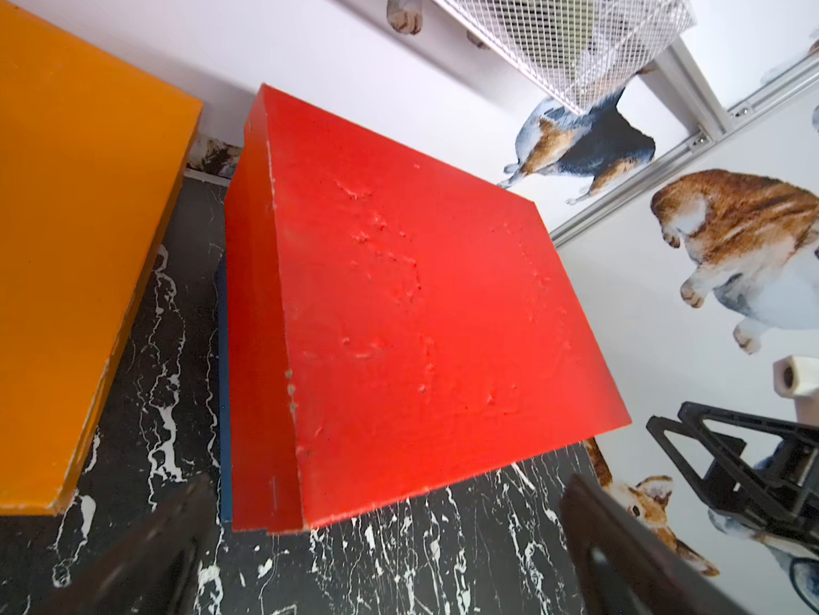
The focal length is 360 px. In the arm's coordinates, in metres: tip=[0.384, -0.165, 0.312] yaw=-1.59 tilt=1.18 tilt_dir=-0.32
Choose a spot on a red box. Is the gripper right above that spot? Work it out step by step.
Red box: at (418, 368)
Spot straight below the gripper: (293, 515)
Offset right in the image ≈ 0.061 m
Offset up in the image ≈ 0.070 m
Image right, in the arm's axes = (cos(yaw), sin(yaw)) = (cos(-1.59), sin(-1.59)) = (-0.019, -1.000)
Image up, in the arm's axes = (-sin(yaw), cos(yaw)) = (1.000, -0.019)
Move = offset right * image right + offset up * image up = 0.061 * (-0.019, -1.000) + 0.070 * (1.000, -0.019) = (0.069, -0.062) m
Target = tip + move = (0.384, -0.165) + (0.069, -0.062) = (0.453, -0.227) m
Distance to move = sqrt(0.069^2 + (-0.062)^2) = 0.093 m
Lined up (within 0.02 m)? 0.093 >= 0.02, so no
